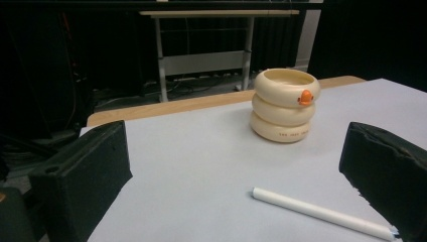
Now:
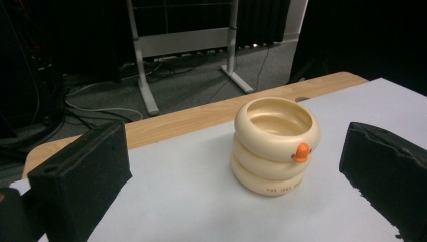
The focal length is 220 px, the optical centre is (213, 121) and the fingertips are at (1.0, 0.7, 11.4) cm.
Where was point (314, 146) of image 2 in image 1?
[316, 96]
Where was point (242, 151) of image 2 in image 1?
[259, 104]
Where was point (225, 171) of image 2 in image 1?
[245, 129]
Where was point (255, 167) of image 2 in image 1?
[269, 114]
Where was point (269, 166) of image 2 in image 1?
[280, 112]
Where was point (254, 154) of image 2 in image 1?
[269, 103]
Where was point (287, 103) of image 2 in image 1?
[296, 73]
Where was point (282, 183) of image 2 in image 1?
[292, 129]
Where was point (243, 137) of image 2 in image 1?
[260, 90]
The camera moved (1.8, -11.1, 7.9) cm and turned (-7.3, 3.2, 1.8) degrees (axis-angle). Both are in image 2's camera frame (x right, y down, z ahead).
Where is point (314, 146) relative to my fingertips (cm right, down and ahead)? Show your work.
In image 1: (316, 96)
Lens distortion: small
With the camera's turn undone = (316, 96) rotated by (7.3, -3.2, -1.8) degrees = (302, 65)
Parallax in y = 65 - 146 = -81 px
Pixels from centre = 65 - 121 = -56 px
Depth = (focal length * move down - pixels from centre * move ahead) / parallax = (220 * (-11.1) - (-56) * 7.9) / (-81) = (-2442 - (-442.4)) / (-81) = -1999.6 / (-81) = 24.7 cm
Right of the camera = (x - centre x) * depth / focal length = (314 - 213) * 24.7 / 220 = 11.3 cm
Down from the camera = (y - centre y) * depth / focal length = (146 - 121) * 24.7 / 220 = 2.8 cm
Offset = (right, down, depth) - fingertips = (11.3, 2.8, 24.7) - (1.0, 0.7, 11.4) = (10.3, 2.1, 13.3) cm
Between the fingers? no
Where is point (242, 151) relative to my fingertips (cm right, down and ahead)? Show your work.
In image 1: (259, 104)
Lens distortion: small
With the camera's turn undone = (259, 104) rotated by (7.3, -3.2, -1.8) degrees = (246, 74)
Parallax in y = 74 - 151 = -77 px
Pixels from centre = 74 - 121 = -47 px
Depth = (focal length * move down - pixels from centre * move ahead) / parallax = (220 * (-11.1) - (-47) * 7.9) / (-77) = (-2442 - (-371.3)) / (-77) = -2070.7 / (-77) = 26.9 cm
Right of the camera = (x - centre x) * depth / focal length = (242 - 213) * 26.9 / 220 = 3.5 cm
Down from the camera = (y - centre y) * depth / focal length = (151 - 121) * 26.9 / 220 = 3.7 cm
Offset = (right, down, depth) - fingertips = (3.5, 3.7, 26.9) - (1.0, 0.7, 11.4) = (2.5, 3.0, 15.5) cm
Between the fingers? no
